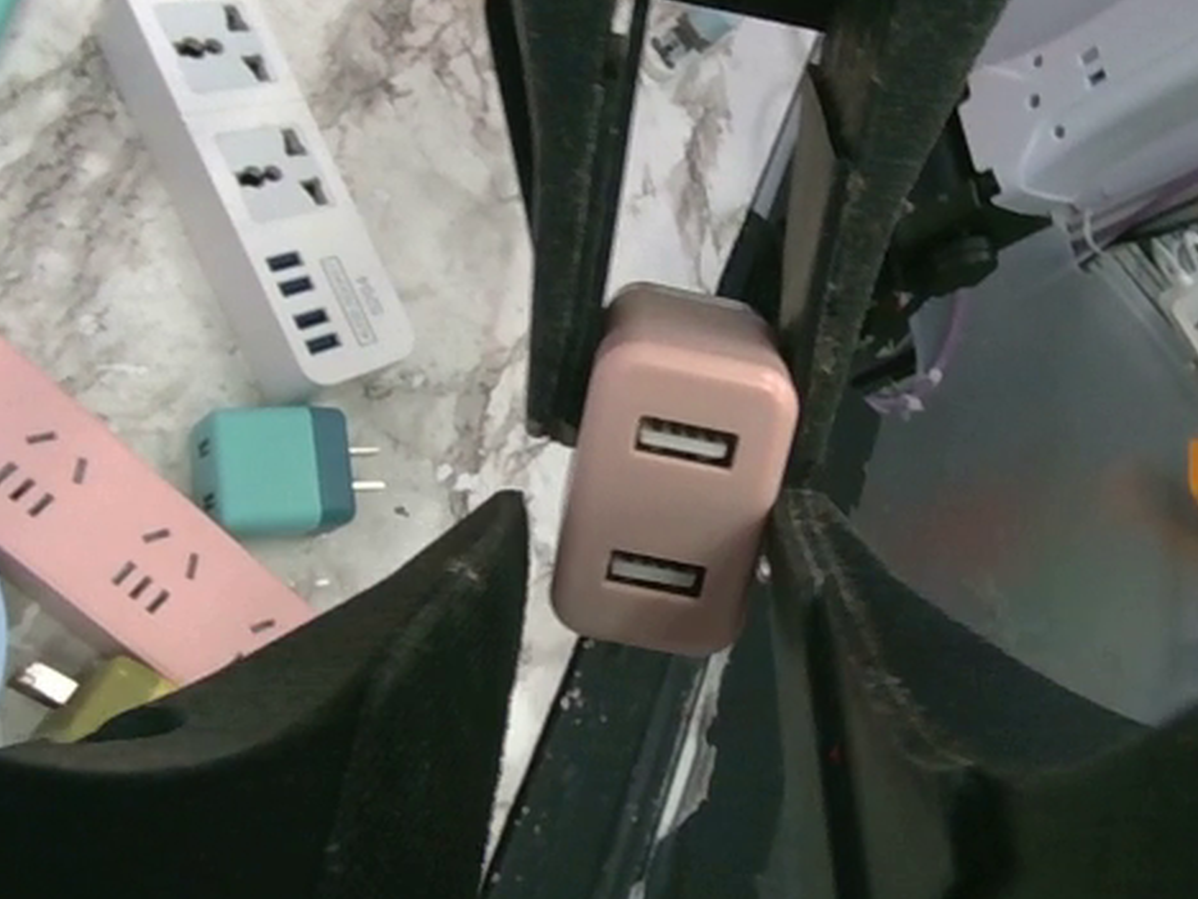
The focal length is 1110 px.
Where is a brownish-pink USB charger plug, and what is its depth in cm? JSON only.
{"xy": [687, 426], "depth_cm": 13.9}
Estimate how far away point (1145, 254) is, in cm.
97.0
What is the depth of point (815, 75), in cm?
16.6
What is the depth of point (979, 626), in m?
0.64
